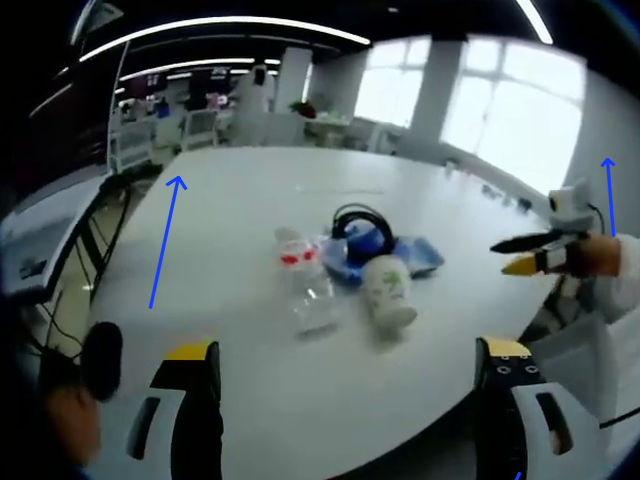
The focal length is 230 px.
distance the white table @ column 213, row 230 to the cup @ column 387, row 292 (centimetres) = 33
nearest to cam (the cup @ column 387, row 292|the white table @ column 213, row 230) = cup
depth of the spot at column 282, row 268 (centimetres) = 35
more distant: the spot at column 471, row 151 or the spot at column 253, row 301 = spot at column 471, row 151
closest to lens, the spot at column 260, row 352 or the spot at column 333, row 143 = spot at column 260, row 352
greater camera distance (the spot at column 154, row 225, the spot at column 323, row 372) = spot at column 154, row 225
